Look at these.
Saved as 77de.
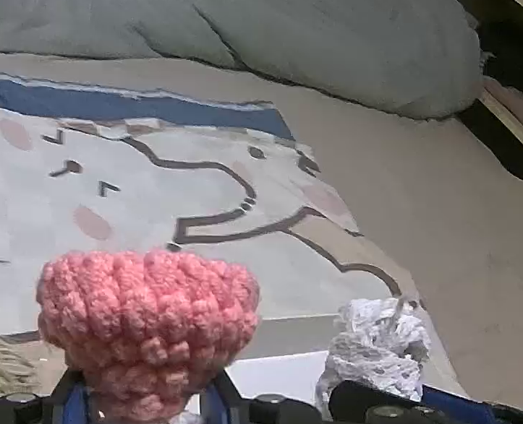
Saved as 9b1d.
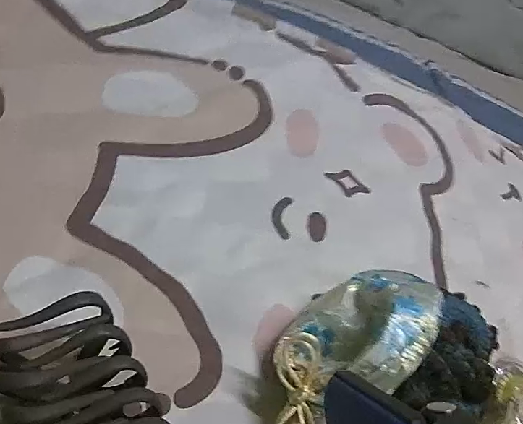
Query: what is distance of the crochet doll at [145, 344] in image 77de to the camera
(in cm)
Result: Roughly 12.0 cm.
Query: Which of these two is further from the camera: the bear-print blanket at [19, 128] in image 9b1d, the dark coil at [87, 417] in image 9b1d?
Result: It's the bear-print blanket.
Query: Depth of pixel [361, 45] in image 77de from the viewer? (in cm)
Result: Somewhere near 104.6 cm.
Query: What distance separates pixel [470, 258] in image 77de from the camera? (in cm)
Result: Its depth is about 81.1 cm.
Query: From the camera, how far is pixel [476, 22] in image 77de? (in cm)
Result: 140.6 cm, roughly.
